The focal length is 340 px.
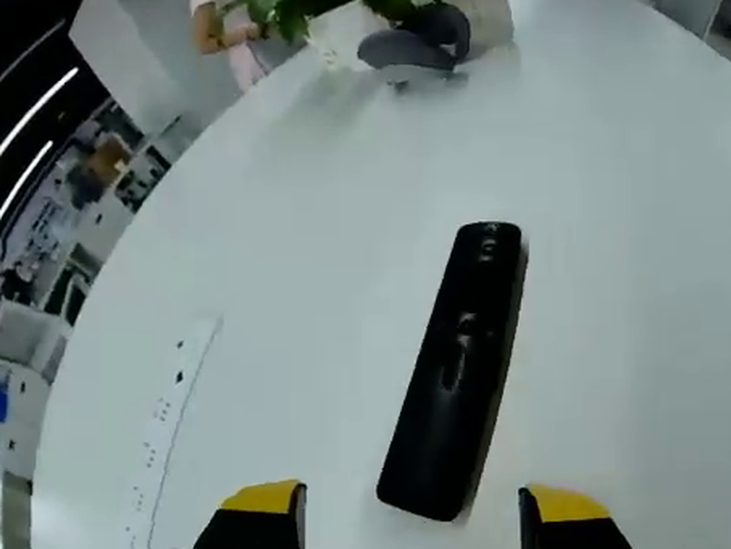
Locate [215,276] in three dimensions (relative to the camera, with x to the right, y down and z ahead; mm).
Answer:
(-144, -1, 304)

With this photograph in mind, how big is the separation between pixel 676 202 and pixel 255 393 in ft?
1.00

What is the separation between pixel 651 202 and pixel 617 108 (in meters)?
0.13

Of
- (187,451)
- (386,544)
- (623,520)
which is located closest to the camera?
(623,520)

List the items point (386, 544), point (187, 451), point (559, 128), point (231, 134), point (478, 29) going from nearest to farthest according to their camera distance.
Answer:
point (386, 544) → point (187, 451) → point (559, 128) → point (478, 29) → point (231, 134)

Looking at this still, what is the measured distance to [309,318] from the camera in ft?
0.72

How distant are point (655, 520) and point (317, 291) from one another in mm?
234

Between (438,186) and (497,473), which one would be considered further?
(438,186)

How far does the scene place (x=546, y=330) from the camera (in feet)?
0.48

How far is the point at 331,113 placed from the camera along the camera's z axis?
0.41 meters

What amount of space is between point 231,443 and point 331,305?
113mm

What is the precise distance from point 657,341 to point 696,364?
25mm

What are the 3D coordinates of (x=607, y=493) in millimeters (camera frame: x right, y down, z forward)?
(98, 89, 92)

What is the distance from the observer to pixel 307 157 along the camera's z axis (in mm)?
359

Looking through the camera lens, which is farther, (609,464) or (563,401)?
(563,401)

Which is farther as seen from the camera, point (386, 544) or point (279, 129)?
point (279, 129)

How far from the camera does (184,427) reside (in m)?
0.22

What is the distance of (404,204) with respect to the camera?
0.797 ft

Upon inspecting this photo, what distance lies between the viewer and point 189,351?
0.26m

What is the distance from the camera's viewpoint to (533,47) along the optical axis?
0.35 meters

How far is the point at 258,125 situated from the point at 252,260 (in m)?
0.36

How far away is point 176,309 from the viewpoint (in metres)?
0.31

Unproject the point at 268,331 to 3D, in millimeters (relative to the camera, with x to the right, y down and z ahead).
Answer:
(-68, 38, 229)
